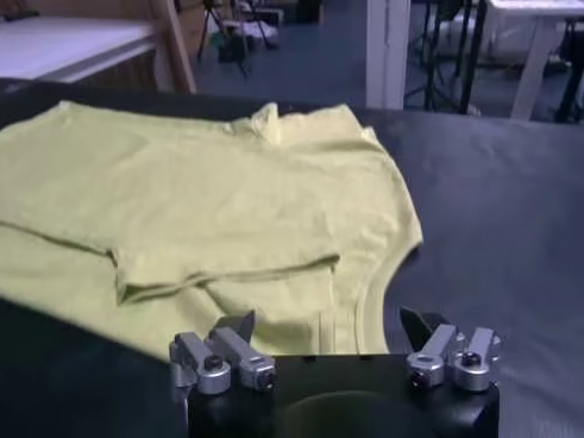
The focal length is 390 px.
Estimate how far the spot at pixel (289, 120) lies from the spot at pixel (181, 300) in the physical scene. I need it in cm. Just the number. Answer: 32.4
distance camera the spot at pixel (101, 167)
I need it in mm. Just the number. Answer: 482
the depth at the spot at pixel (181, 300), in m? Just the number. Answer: 0.299
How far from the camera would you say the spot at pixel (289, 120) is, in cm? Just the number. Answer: 54.4
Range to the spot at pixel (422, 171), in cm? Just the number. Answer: 42.1
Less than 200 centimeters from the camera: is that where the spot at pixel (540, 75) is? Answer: yes
